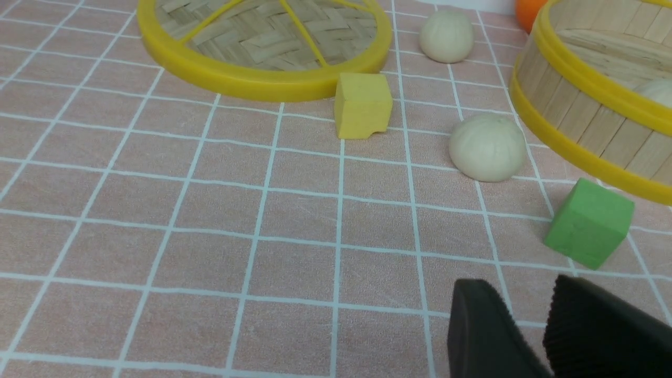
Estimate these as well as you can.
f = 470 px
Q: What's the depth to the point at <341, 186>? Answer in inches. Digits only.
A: 12.5
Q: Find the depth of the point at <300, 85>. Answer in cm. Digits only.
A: 36.7
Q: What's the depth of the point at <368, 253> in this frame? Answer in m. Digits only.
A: 0.281
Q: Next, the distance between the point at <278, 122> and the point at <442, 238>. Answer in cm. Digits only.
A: 14.9
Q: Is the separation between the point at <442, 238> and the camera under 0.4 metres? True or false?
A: True
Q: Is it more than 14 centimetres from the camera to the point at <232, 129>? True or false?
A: True
